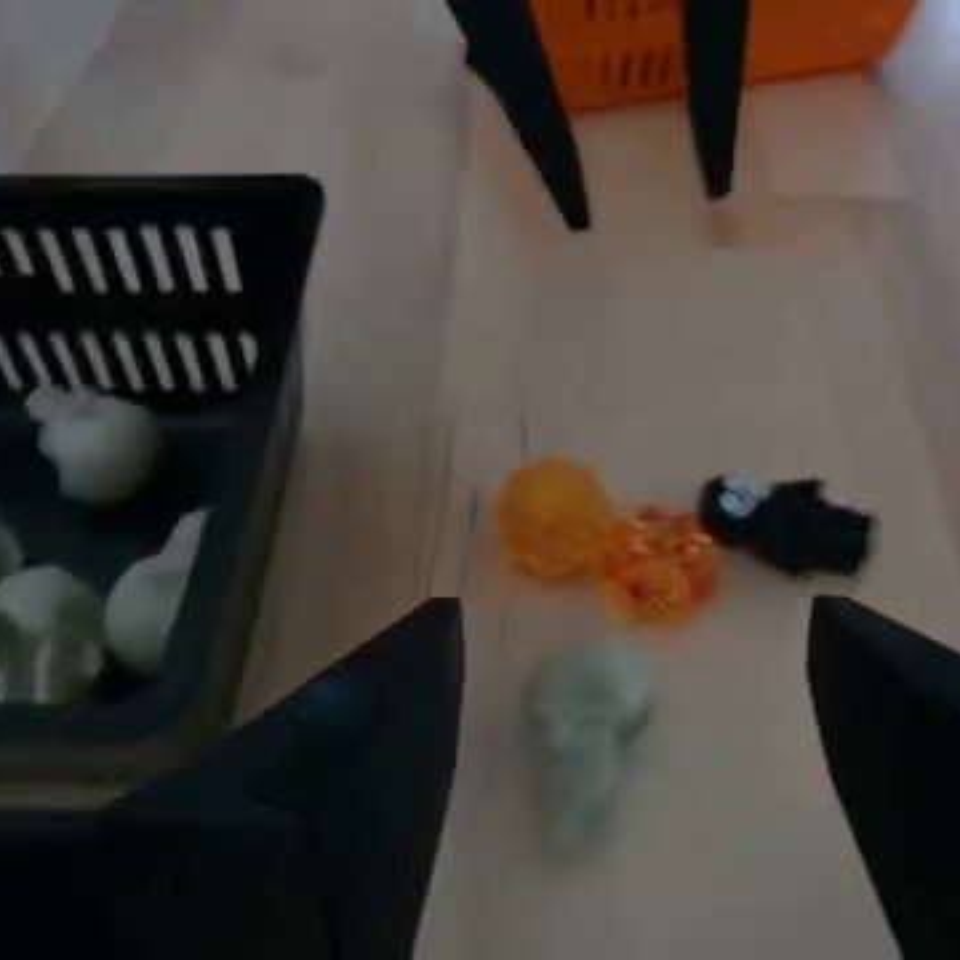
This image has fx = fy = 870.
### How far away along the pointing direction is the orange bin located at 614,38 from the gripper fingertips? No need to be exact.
20 cm more.

